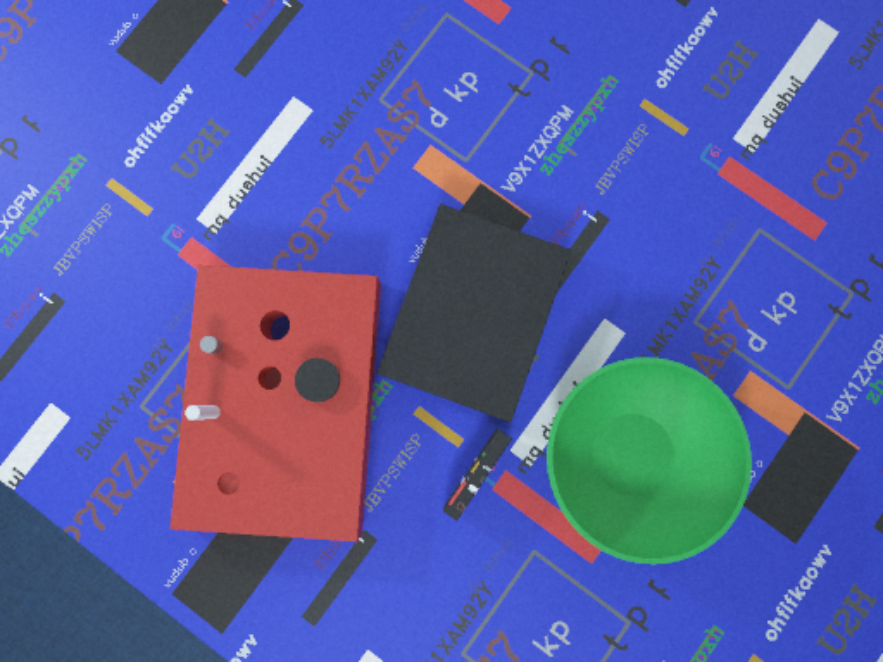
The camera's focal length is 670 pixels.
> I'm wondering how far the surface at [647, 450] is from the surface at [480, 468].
Roughly 5 inches
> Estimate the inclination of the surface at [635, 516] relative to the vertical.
Roughly 59°
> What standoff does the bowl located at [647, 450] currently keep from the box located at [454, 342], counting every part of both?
Roughly 1 inch
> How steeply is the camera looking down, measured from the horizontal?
Roughly 84°
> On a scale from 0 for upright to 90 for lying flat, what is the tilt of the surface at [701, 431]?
Roughly 54°
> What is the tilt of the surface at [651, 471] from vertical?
Roughly 90°
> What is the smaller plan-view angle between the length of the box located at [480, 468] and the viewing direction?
Roughly 38°
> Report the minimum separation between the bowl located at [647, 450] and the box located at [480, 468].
Roughly 1 inch
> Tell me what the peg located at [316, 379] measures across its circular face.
Roughly 1 inch
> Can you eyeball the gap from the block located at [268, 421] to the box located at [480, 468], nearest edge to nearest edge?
Roughly 2 inches
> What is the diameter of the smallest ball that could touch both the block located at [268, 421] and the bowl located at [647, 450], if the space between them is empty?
Roughly 5 inches
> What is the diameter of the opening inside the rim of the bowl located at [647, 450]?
Roughly 5 inches
